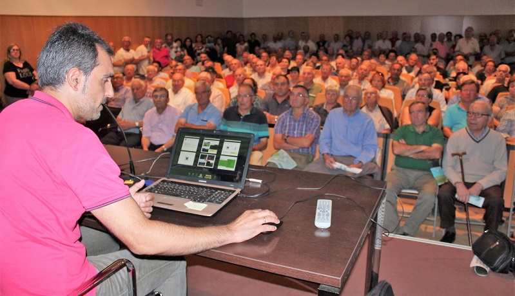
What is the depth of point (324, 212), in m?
1.671
